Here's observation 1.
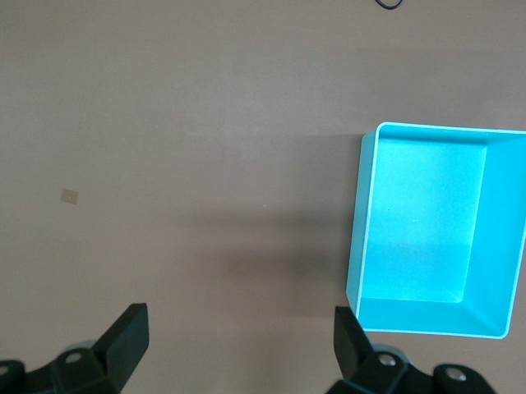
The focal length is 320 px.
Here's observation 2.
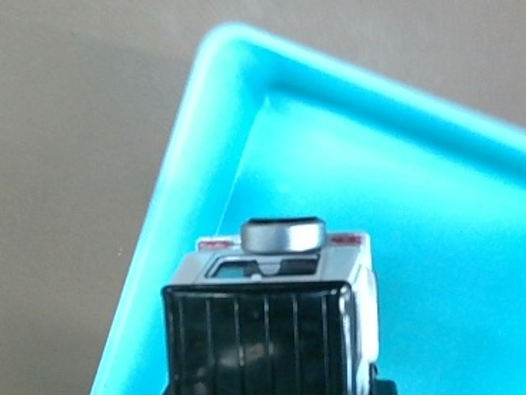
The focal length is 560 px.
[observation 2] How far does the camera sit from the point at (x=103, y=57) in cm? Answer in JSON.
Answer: {"result_cm": 31}
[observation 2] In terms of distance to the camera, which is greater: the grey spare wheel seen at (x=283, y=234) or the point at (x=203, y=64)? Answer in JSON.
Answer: {"result": "point at (x=203, y=64)"}
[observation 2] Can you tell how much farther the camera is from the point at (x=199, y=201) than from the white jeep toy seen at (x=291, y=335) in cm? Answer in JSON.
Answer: {"result_cm": 15}
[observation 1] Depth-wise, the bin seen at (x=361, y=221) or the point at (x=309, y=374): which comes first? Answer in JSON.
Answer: {"result": "bin seen at (x=361, y=221)"}
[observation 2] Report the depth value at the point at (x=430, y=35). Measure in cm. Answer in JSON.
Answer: {"result_cm": 28}
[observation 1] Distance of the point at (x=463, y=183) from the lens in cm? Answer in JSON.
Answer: {"result_cm": 55}
